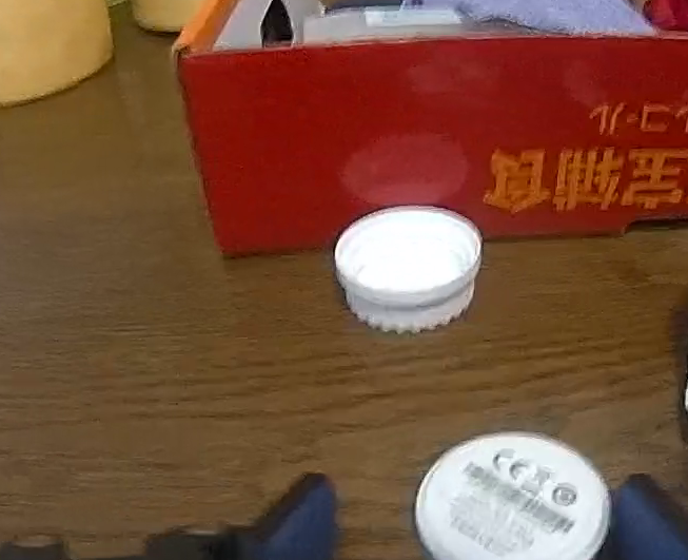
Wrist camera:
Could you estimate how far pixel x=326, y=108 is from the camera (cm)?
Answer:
22.0
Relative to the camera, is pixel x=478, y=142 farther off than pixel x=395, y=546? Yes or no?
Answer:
yes
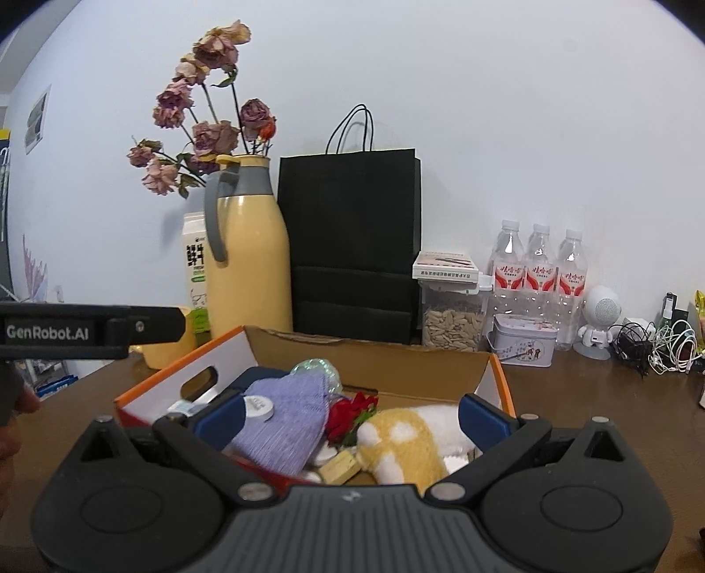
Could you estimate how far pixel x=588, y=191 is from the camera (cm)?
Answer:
47.2
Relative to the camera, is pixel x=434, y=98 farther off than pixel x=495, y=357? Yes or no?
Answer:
yes
